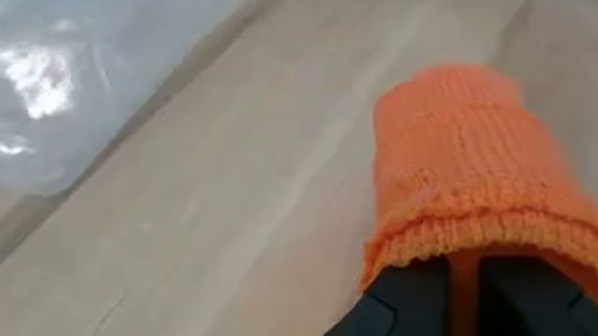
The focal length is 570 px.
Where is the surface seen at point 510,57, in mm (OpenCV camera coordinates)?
(93, -49, 241)

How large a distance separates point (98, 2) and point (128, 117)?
0.10 metres

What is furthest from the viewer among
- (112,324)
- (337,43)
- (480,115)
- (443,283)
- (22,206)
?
(337,43)

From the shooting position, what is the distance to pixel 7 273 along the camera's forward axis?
0.628ft

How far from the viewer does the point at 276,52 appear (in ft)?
0.86

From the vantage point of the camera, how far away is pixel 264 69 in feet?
0.83

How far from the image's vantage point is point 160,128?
23.3 centimetres

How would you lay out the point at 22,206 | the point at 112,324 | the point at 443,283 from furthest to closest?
the point at 22,206 > the point at 112,324 > the point at 443,283

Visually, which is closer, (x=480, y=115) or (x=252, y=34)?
(x=480, y=115)

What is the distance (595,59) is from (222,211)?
0.563 ft

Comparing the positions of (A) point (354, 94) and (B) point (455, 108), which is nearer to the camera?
(B) point (455, 108)

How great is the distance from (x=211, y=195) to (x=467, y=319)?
131 millimetres

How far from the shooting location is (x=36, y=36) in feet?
0.94

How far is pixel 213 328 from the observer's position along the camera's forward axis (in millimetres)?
170

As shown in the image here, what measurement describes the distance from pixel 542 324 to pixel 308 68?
0.20 meters

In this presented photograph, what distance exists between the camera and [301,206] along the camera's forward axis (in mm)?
198

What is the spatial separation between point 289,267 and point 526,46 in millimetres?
150

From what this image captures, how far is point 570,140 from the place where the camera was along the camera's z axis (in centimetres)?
20.5

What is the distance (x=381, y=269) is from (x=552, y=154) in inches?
1.81

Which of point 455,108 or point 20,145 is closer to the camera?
point 455,108

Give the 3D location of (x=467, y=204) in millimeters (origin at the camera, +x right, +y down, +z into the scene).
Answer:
(27, 6, 88)

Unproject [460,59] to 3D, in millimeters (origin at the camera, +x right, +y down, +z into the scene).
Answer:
(71, -48, 243)

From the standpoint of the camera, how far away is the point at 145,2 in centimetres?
29.9
